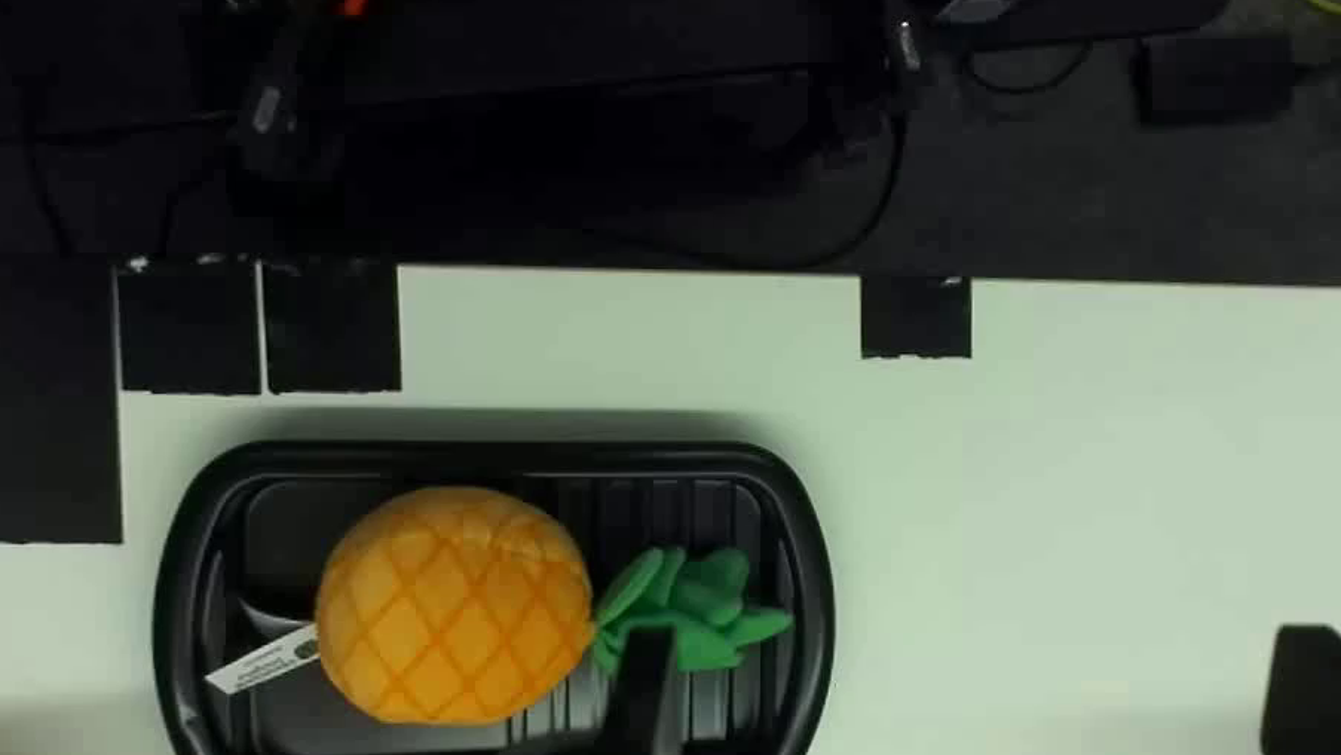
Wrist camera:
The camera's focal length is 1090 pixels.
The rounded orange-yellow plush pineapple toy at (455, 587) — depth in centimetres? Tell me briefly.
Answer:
About 36.3 centimetres from the camera.
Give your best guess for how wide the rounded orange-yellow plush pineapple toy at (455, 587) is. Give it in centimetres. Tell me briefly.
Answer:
Just about 9.1 centimetres.
